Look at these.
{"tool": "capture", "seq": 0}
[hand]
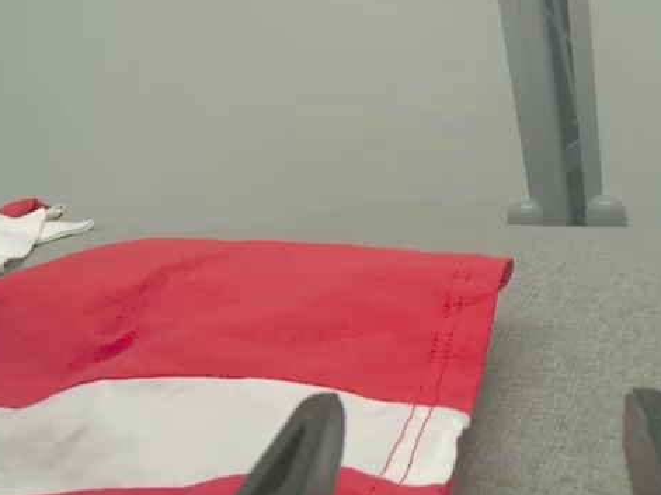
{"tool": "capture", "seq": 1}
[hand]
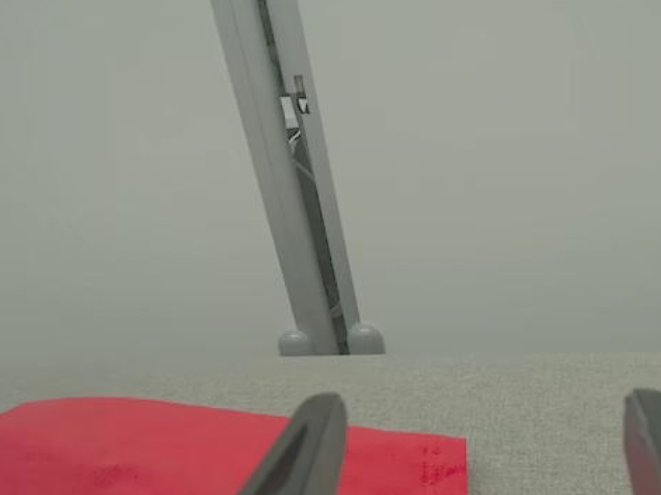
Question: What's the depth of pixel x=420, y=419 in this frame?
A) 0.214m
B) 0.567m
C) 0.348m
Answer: C)

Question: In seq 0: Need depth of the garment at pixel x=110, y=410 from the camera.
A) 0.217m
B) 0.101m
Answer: A)

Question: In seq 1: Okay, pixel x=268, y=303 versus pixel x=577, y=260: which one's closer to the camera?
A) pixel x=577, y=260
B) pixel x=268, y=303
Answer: A)

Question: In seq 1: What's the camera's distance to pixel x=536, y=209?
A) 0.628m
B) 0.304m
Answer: A)

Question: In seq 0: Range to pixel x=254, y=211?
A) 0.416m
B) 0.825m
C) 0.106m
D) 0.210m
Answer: B)

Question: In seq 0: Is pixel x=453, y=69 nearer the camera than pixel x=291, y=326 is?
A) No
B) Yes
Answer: A)

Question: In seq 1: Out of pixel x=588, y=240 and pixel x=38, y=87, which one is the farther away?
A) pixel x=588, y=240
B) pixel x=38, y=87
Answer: B)

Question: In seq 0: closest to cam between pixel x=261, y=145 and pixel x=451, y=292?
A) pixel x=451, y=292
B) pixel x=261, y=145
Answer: A)

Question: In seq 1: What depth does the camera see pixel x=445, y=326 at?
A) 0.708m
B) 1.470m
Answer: A)

